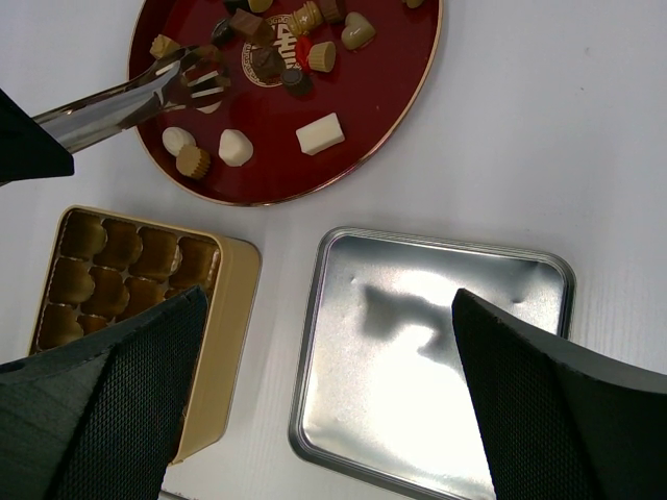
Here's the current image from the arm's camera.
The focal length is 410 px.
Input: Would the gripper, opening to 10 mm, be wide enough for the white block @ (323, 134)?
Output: No.
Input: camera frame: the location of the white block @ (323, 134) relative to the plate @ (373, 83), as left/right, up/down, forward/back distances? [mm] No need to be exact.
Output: left: 41, down: 45, back: 8
